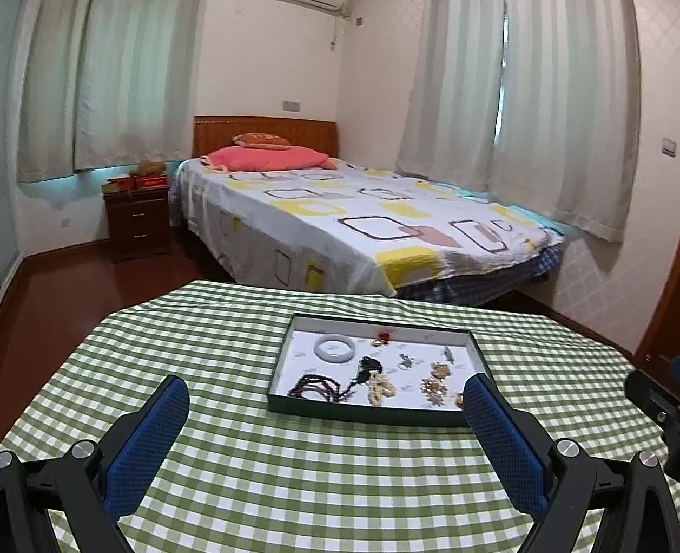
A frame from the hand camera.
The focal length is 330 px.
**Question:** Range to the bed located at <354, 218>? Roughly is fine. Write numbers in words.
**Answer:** One thousand ninety-five millimetres

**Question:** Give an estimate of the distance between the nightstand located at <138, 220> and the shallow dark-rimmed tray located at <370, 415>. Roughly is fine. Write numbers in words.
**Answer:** Two thousand seventy millimetres

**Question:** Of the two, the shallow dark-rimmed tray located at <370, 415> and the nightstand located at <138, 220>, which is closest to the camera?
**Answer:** The shallow dark-rimmed tray

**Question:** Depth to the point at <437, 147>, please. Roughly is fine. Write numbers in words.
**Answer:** Two thousand forty-five millimetres

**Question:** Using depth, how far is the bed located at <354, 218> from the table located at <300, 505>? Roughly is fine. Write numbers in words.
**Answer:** Nine hundred eighteen millimetres

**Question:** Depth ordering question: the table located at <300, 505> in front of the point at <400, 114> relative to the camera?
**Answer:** Yes

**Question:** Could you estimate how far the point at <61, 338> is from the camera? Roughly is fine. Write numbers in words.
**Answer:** One thousand one hundred twenty-nine millimetres

